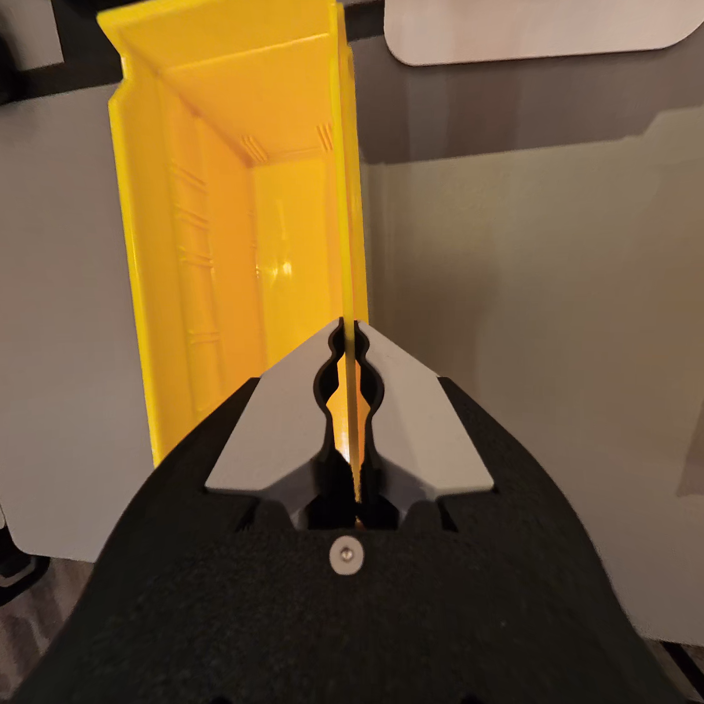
Which is more close to camera, point (65, 154) or point (320, 34)? point (320, 34)
What is the depth value of point (596, 525)? approximately 29.7 centimeters
What depth does the camera see point (525, 246) at? approximately 25.6 centimeters
